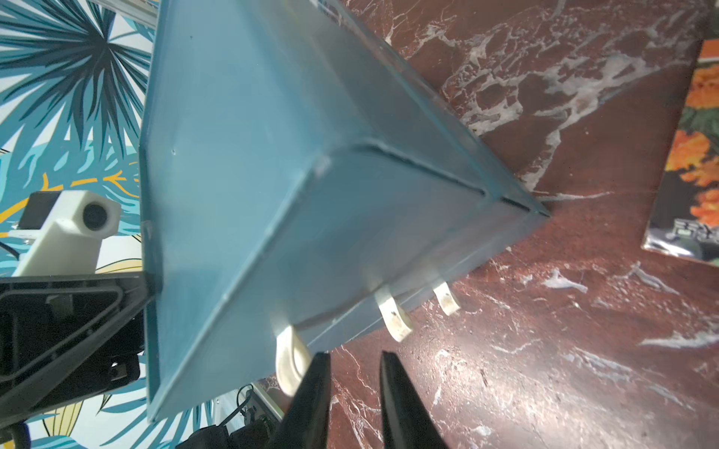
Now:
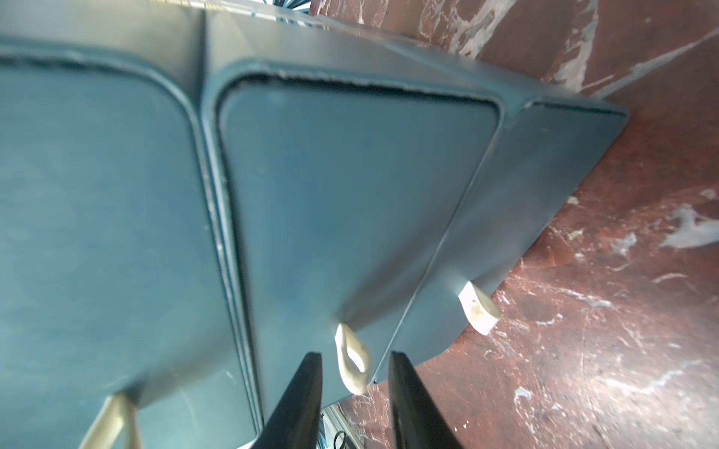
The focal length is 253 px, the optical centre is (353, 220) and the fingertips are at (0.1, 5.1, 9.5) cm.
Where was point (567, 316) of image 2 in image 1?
[485, 311]
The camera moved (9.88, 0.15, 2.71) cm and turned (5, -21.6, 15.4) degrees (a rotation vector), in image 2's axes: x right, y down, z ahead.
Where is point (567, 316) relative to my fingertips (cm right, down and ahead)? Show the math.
Same point in image 1: (485, 311)
Lens distortion: small
With the camera's turn undone = (485, 311) rotated by (-5, 21.6, -15.4) degrees = (691, 306)
Shift in x = 691 − 567 = 124 px
Pixels from centre = 691 − 353 = 338 px
Depth = (focal length × move right − pixels from centre × move ahead) / shift = (253 × 9.88 − 338 × 2.71) / 124 = (2499.64 − 915.98) / 124 = 1583.66 / 124 = 12.8 cm
Right of the camera ≈ 10.9 cm
Down from the camera ≈ 4.5 cm
Offset = (right, down, depth) − fingertips = (10.9, 4.5, 12.8) − (0.1, 5.1, 9.5) = (10.8, -0.6, 3.3) cm
If I closed now, would that point be between the fingertips? no
